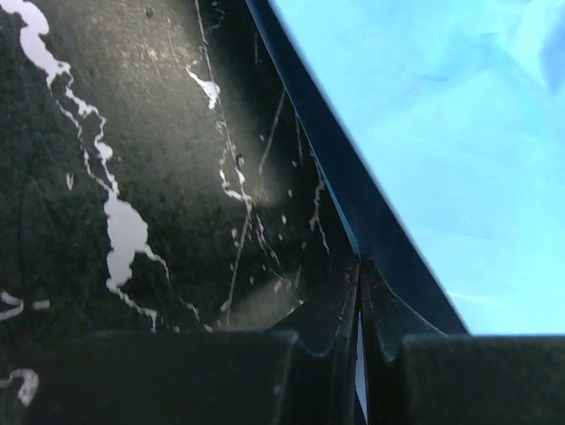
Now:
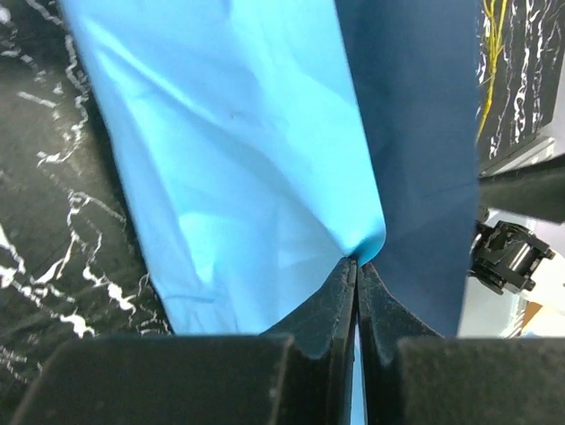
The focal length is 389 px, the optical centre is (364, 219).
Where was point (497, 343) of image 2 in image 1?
on the gripper
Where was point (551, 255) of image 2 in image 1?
out of view
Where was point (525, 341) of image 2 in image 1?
on the gripper
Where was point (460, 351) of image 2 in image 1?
on the gripper
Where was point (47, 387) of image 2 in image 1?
on the gripper
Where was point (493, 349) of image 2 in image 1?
on the gripper
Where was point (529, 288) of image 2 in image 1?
out of view
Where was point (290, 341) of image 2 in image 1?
on the gripper
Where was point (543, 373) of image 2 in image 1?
on the gripper
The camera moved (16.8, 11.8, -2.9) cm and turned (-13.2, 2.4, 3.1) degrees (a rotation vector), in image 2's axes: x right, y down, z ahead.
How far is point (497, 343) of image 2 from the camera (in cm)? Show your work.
In image 1: it moves with the camera, so can't triangulate
Depth ≈ 3.3 cm
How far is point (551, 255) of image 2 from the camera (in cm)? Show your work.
In image 1: out of view, so can't triangulate
Depth ≈ 47.9 cm
